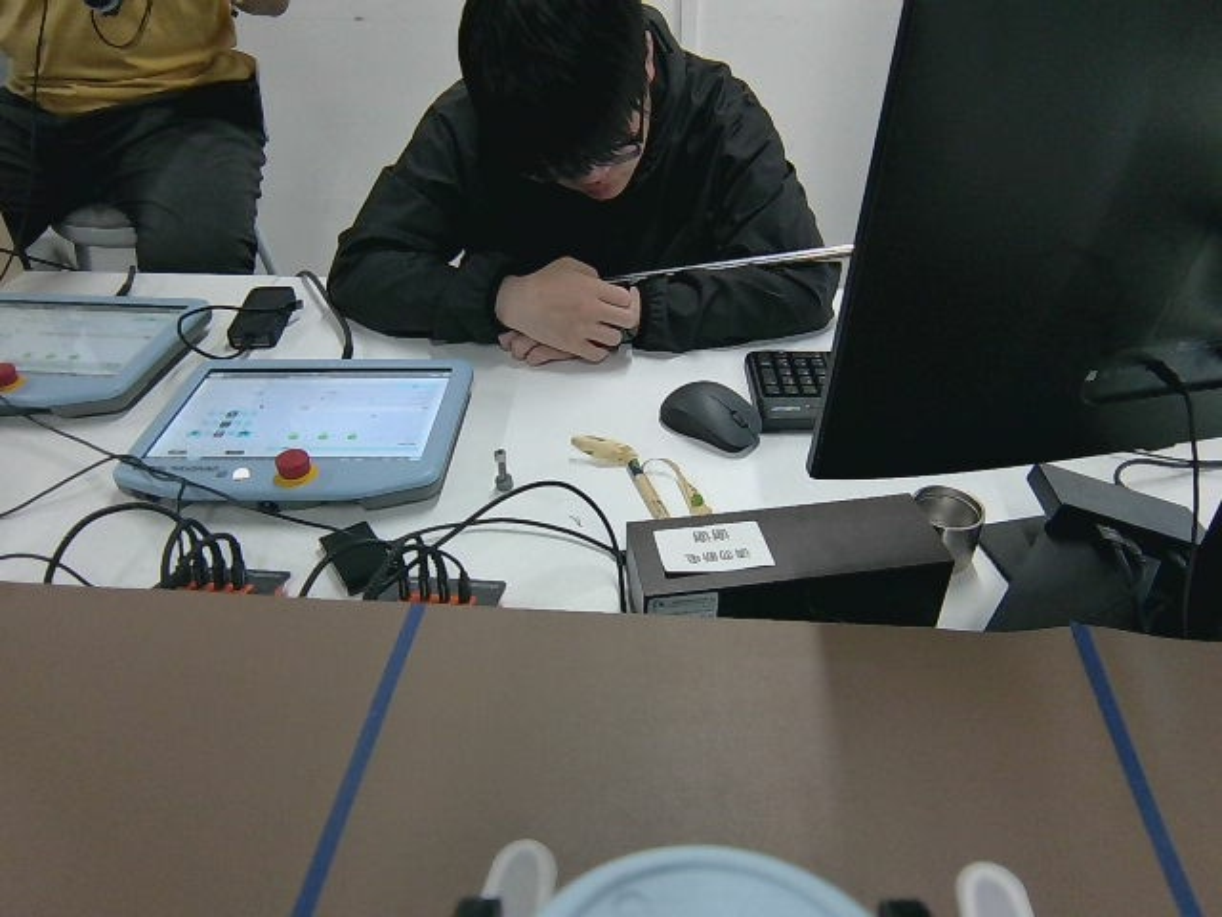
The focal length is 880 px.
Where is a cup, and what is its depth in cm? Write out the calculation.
Location: (951, 511)
Edge pixels: (939, 486), (974, 550)
Apparent size = √((974 − 939)² + (550 − 486)²) = 73 px
Actual size ≈ 5.6 cm
Distance = focal length × actual size ÷ apparent size = 880 × 5.6 ÷ 73 = 67.5 cm
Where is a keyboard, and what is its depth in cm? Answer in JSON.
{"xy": [787, 381], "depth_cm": 92.3}
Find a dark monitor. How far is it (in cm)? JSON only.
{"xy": [1037, 253], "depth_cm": 50.4}
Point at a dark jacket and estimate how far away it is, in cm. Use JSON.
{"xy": [715, 191], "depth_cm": 106.4}
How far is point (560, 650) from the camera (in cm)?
52.0
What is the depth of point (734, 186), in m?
1.051
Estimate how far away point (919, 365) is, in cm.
54.6
